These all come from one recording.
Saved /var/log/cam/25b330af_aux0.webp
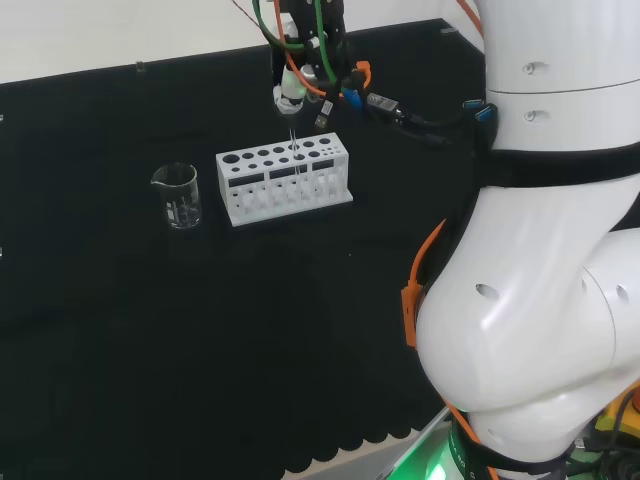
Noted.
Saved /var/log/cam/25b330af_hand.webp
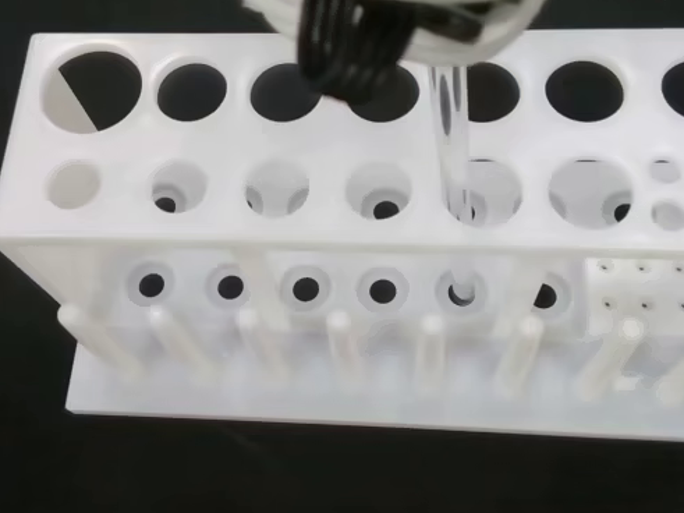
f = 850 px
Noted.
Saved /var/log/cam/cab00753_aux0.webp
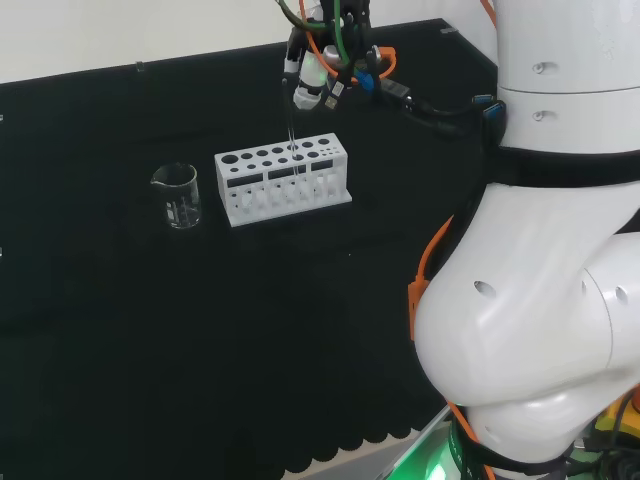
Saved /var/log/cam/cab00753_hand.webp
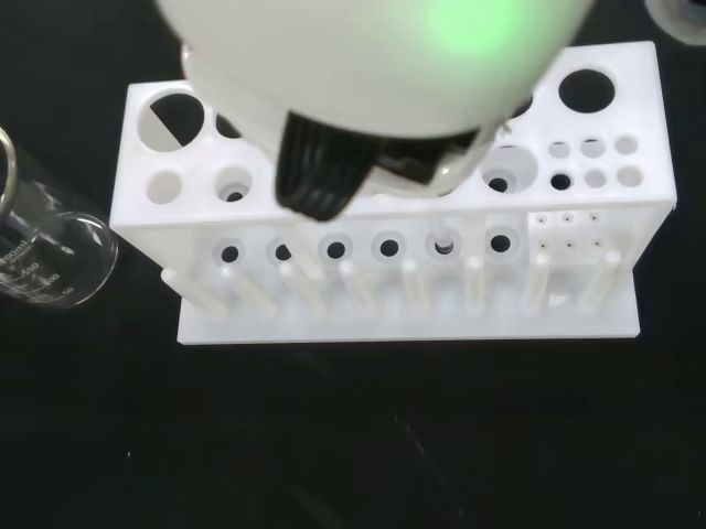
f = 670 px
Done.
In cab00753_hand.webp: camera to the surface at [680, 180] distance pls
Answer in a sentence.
Looking through the camera, the surface at [680, 180] is about 13.7 inches away.
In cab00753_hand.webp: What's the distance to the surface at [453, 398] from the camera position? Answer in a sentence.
The distance from the camera to the surface at [453, 398] is 13.0 inches.
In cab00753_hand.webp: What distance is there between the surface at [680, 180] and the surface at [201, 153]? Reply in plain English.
Straight-line distance, the surface at [680, 180] to the surface at [201, 153]: 9.4 inches.
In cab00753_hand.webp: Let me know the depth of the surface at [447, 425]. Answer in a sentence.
The depth of the surface at [447, 425] is 12.8 inches.
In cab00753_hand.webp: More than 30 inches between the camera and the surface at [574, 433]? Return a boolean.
False
